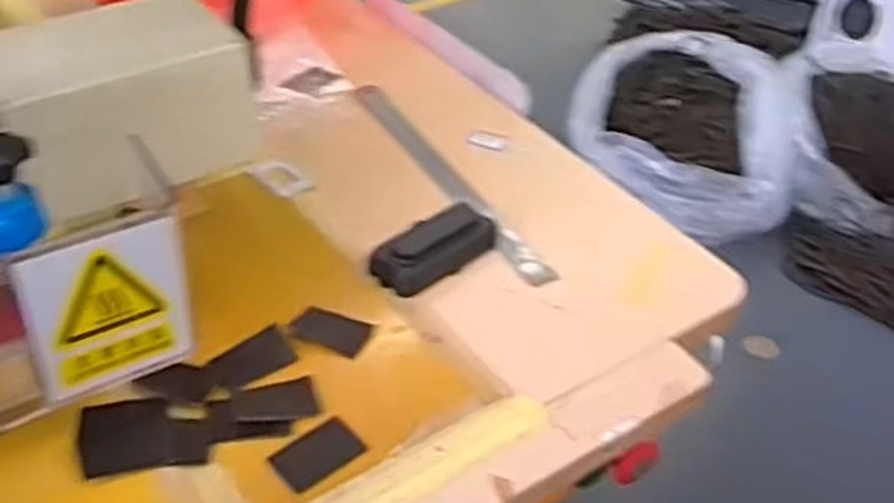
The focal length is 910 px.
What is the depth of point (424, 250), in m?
0.695
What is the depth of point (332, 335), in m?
0.639
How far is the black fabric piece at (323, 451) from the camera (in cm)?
56.0
